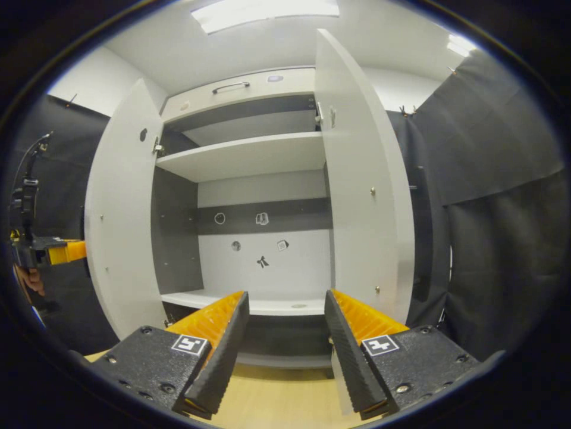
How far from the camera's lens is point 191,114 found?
0.45 metres

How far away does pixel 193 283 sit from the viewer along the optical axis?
61.6 centimetres

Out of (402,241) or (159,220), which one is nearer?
(402,241)

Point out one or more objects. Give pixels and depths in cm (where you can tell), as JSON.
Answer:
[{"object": "pale wooden floor", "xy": [278, 405]}, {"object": "shoe cabinet", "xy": [260, 179], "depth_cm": 68.5}]

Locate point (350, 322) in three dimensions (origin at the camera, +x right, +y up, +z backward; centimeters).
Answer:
(4.1, -7.5, -9.5)

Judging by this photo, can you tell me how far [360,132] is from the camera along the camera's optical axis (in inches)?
6.19

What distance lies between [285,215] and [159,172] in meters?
0.46

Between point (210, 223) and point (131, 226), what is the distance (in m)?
0.37

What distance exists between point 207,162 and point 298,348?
29.81 inches

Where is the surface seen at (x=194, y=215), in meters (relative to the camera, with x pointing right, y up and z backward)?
(-0.360, -0.005, -0.690)

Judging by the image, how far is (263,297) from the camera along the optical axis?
2.033 feet

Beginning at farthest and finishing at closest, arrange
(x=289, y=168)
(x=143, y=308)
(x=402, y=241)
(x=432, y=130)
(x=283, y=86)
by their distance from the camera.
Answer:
(x=432, y=130)
(x=289, y=168)
(x=283, y=86)
(x=143, y=308)
(x=402, y=241)

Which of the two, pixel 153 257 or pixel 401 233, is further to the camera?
pixel 153 257

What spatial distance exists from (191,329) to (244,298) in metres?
0.06

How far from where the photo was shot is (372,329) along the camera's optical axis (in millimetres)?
80

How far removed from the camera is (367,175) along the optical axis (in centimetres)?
15.8

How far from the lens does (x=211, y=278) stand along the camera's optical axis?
68.7cm

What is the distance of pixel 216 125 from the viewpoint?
539mm
